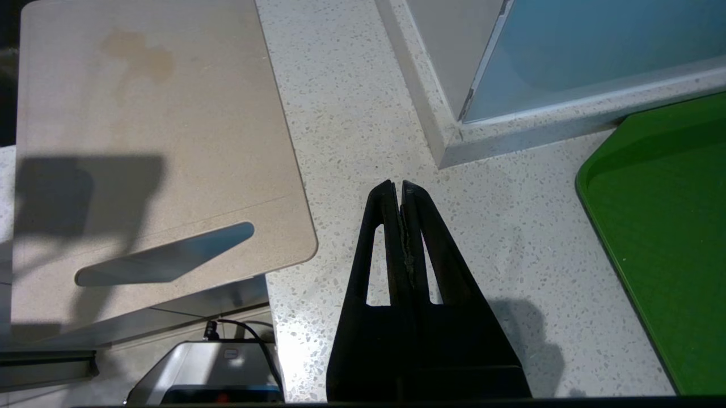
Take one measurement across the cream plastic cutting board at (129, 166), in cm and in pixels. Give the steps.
Actual size ~ 26.8 cm
Endpoints: (17, 166), (296, 166)
Size in the image = 296 - 17 = 279 px
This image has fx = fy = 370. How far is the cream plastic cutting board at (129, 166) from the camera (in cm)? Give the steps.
Depth = focal length * actual size / size in the image = 370 * 26.8 / 279 = 35.5 cm
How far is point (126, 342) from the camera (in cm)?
105.4
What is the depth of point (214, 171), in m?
0.340
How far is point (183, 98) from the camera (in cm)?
36.7
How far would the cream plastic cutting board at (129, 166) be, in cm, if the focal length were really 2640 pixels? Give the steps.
Depth = focal length * actual size / size in the image = 2640 * 26.8 / 279 = 253.6 cm
